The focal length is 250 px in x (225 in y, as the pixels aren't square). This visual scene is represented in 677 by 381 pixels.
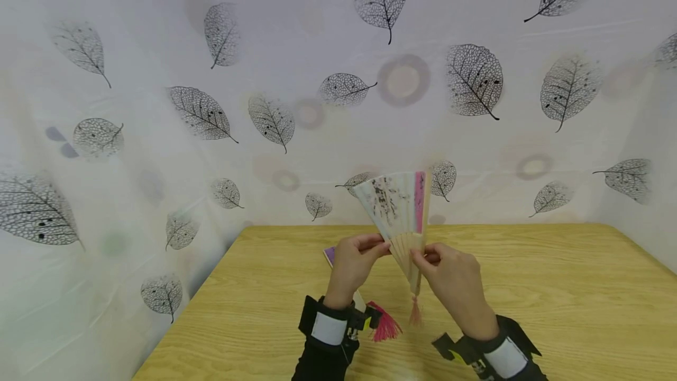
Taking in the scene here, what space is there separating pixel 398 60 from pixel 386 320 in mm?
539

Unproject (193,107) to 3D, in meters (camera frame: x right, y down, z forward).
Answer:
(-0.325, -0.205, 0.558)

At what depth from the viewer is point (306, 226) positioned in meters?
0.756

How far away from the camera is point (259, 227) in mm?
781

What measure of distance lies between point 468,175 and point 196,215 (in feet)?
2.256

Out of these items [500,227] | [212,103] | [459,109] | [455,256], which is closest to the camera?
[455,256]

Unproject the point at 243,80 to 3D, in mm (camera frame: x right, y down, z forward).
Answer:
(-199, -253, 521)

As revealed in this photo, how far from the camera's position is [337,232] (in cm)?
72.0

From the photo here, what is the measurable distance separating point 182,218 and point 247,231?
0.198 meters

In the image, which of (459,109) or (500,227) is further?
(500,227)

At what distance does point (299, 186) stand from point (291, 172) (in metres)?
0.052

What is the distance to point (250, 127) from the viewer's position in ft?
1.899

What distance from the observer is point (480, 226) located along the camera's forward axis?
66.8 centimetres

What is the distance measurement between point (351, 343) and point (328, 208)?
0.420 metres

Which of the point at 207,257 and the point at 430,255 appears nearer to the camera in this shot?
the point at 430,255

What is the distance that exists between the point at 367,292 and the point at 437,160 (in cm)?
36.3

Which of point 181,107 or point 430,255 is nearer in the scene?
point 430,255

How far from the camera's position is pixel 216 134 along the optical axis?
607mm

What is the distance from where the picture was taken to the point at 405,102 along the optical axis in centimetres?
50.9

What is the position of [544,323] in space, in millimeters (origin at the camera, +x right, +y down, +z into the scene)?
(354, 254, 431)

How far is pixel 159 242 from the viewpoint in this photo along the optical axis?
0.517 metres

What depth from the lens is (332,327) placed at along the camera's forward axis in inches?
12.14

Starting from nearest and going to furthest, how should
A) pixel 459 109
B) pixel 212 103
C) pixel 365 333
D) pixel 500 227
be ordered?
pixel 365 333
pixel 459 109
pixel 212 103
pixel 500 227
